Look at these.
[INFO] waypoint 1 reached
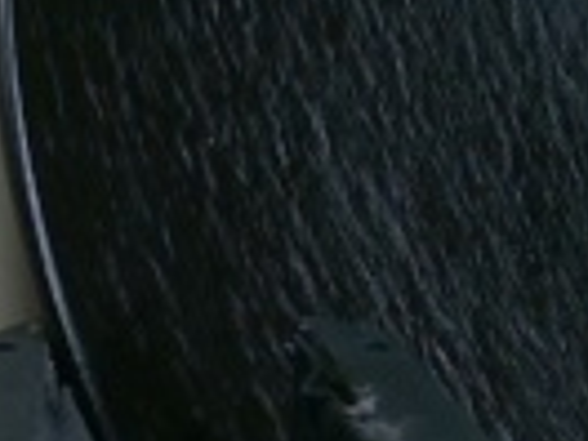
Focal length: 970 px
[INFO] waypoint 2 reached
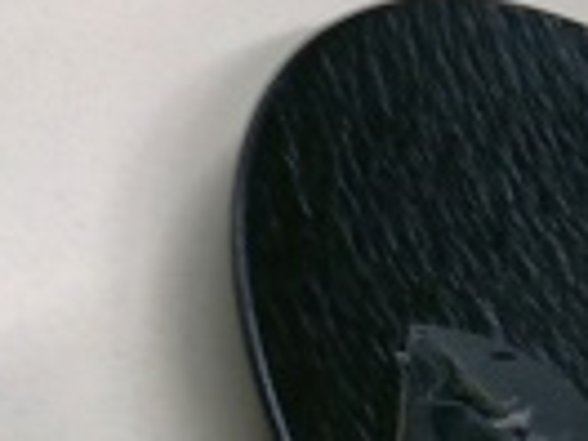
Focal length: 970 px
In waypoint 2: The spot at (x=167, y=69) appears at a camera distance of 242 millimetres.
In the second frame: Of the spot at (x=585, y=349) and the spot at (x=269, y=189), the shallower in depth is the spot at (x=269, y=189).
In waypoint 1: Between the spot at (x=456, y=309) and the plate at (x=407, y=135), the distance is 34 millimetres.
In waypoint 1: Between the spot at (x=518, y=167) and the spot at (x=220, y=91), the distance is 91 millimetres.
